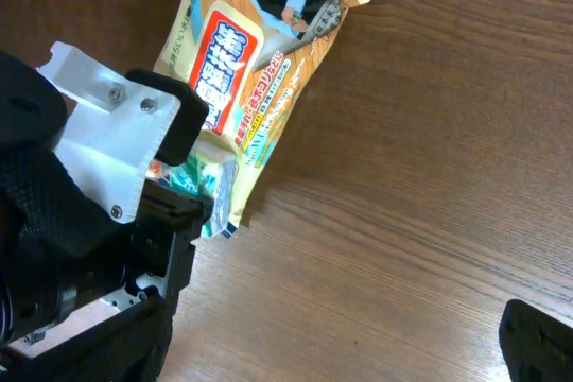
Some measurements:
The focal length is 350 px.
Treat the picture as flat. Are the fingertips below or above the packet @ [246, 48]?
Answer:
Below.
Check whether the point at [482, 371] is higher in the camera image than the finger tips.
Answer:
No.
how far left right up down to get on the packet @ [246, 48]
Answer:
Left 6.4 centimeters, up 6.2 centimeters.
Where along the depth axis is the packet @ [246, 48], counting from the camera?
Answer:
24.4 centimeters.
